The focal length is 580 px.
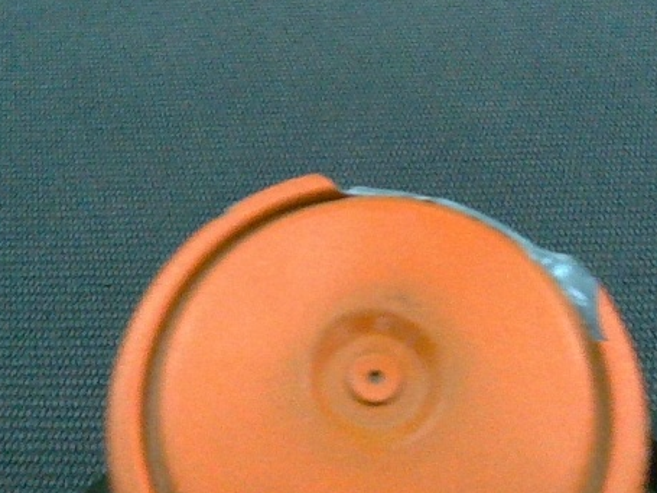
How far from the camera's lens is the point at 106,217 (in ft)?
0.527

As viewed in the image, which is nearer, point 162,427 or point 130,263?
point 162,427

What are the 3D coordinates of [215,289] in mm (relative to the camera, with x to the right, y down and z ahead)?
(-13, 5, 66)

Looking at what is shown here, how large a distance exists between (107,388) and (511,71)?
15.1 cm

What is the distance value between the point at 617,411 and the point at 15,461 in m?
0.120

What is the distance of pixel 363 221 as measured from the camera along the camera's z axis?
6.8 cm

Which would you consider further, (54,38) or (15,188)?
(54,38)

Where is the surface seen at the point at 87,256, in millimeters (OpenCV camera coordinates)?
(-63, 3, 154)

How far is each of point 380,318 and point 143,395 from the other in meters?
0.027

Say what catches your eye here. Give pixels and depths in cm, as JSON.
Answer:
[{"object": "orange cap", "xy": [376, 402], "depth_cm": 6.1}]

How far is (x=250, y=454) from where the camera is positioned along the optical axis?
0.198 feet

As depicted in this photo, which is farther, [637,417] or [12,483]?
[12,483]

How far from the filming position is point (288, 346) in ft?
0.208

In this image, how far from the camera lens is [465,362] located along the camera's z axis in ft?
0.205

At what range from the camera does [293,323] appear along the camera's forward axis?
0.064m

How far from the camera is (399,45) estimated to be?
19.8 centimetres

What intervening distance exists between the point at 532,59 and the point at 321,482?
0.171m

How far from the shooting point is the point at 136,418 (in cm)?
6.2
